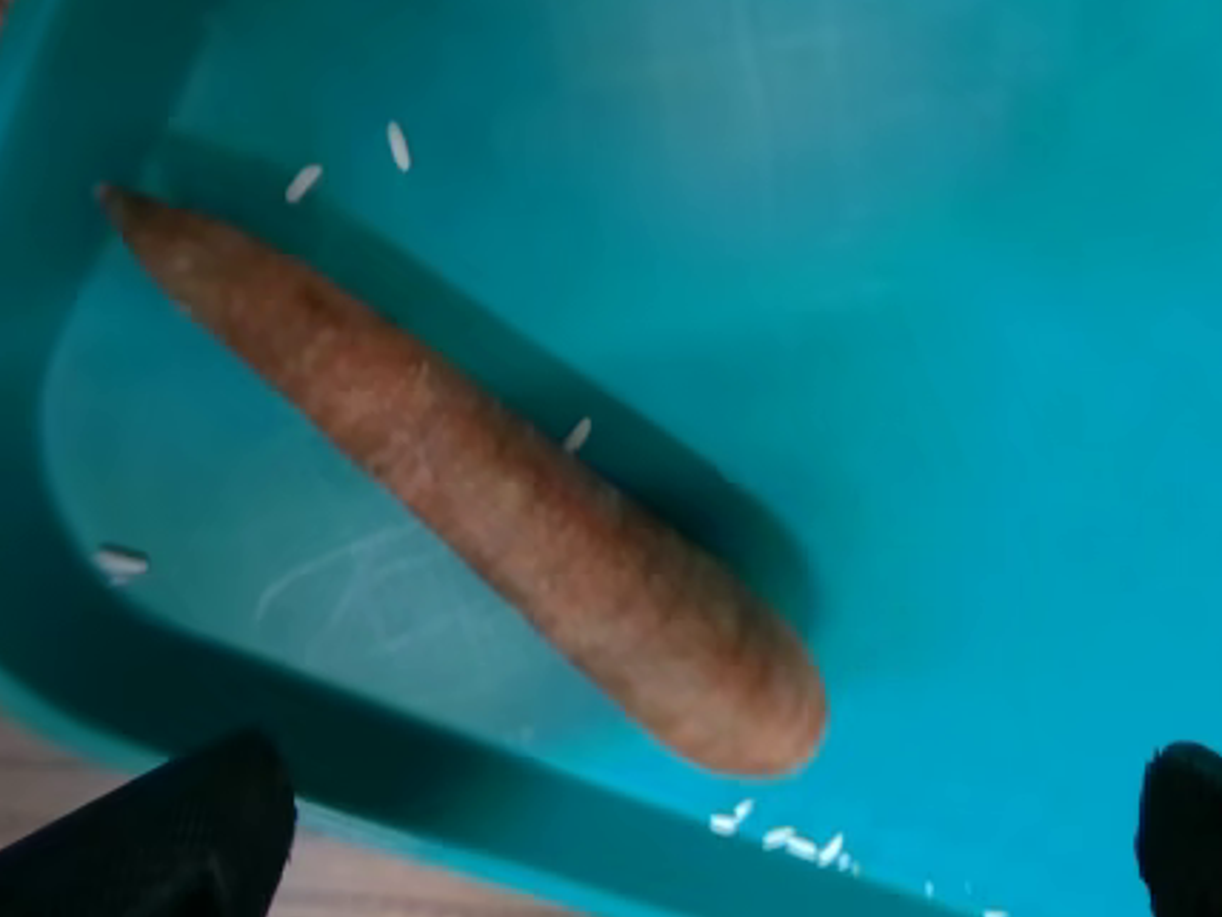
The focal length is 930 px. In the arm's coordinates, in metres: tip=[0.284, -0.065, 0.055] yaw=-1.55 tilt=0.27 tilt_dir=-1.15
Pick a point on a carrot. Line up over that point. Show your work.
Carrot: at (623, 592)
Spot straight below the gripper: (639, 589)
Error right in the image ~ -0.003 m
Error up in the image ~ 0.000 m
Image right, in the arm's axes = (cos(yaw), sin(yaw)) = (cos(-1.55), sin(-1.55)) = (0.021, -1.000)
Image up, in the arm's axes = (-sin(yaw), cos(yaw)) = (1.000, 0.021)
Move = error right * image right + error up * image up = -0.003 * (0.021, -1.000) + 0.000 * (1.000, 0.021) = (0.000, 0.003) m
Goal = tip + move = (0.284, -0.065) + (0.000, 0.003) = (0.284, -0.062) m
Distance to move = sqrt(0.000**2 + 0.003**2) = 0.003 m
Lined up to begin with (within 0.02 m)? 0.003 < 0.02, so yes
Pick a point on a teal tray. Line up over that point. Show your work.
Teal tray: at (1049, 261)
Spot straight below the gripper: (639, 589)
Error right in the image ~ 0.072 m
Error up in the image ~ 0.043 m
Image right, in the arm's axes = (cos(yaw), sin(yaw)) = (cos(-1.55), sin(-1.55)) = (0.021, -1.000)
Image up, in the arm's axes = (-sin(yaw), cos(yaw)) = (1.000, 0.021)
Move = error right * image right + error up * image up = 0.072 * (0.021, -1.000) + 0.043 * (1.000, 0.021) = (0.045, -0.071) m
Goal = tip + move = (0.284, -0.065) + (0.045, -0.071) = (0.329, -0.136) m
Distance to move = sqrt(0.045**2 + (-0.071)**2) = 0.084 m
Lined up to begin with (within 0.02 m)? 0.084 >= 0.02, so no
